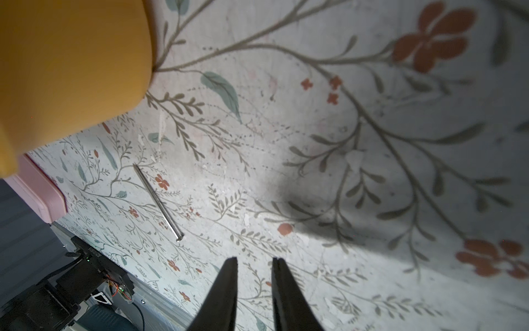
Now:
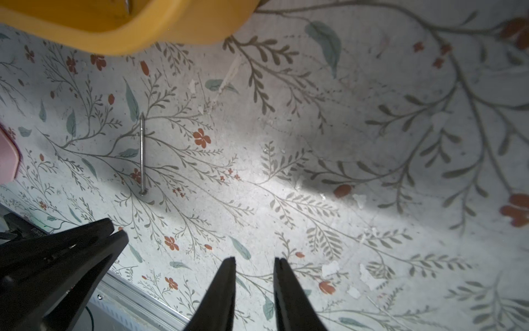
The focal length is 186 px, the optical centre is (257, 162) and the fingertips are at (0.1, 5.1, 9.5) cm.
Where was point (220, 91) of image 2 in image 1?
[160, 142]
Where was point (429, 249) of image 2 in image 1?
[388, 291]
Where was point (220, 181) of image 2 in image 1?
[187, 218]
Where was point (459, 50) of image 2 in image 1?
[351, 83]
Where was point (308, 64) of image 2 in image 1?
[215, 112]
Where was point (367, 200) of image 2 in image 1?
[311, 239]
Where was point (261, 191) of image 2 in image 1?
[220, 227]
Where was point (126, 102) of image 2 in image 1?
[106, 155]
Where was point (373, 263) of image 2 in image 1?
[337, 299]
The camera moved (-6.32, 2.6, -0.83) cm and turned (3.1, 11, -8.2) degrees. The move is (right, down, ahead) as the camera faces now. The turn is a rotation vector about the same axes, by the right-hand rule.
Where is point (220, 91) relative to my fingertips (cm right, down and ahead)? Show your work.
In image 1: (160, 142)
Lens distortion: small
Without the rotation = (160, 142) rotated by (-3.1, -11, 8.2) degrees = (114, 132)
Disparity in x = 114 − 220 = -106 px
Pixels from centre = 114 − 257 = -143 px
Depth = (focal length × move right − pixels from centre × move ahead) ÷ disparity = (186 × (-6.32) − (-143) × (-0.83)) ÷ (-106) = (-1175.52 − 118.69) ÷ (-106) = -1294.21 ÷ (-106) = 12.2 cm
Right of the camera ≈ -2.4 cm
Down from the camera ≈ -4.4 cm
Offset = (right, down, depth) − fingertips = (-2.4, -4.4, 12.2) − (0.1, 5.1, 9.5) = (-2.5, -9.5, 2.7) cm
Between the fingers? no
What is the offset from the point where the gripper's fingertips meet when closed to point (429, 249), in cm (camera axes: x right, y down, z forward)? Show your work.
In image 1: (388, 291)
Lens distortion: small
Without the rotation = (388, 291) rotated by (-3.1, -11, 8.2) degrees = (326, 307)
Disparity in x = 326 − 429 = -103 px
Pixels from centre = 326 − 257 = 69 px
Depth = (focal length × move right − pixels from centre × move ahead) ÷ disparity = (186 × (-6.32) − 69 × (-0.83)) ÷ (-103) = (-1175.52 − (-57.27)) ÷ (-103) = -1118.25 ÷ (-103) = 10.9 cm
Right of the camera ≈ 10.1 cm
Down from the camera ≈ 4.8 cm
Offset = (right, down, depth) − fingertips = (10.1, 4.8, 10.9) − (0.1, 5.1, 9.5) = (10.0, -0.3, 1.4) cm
Between the fingers? no
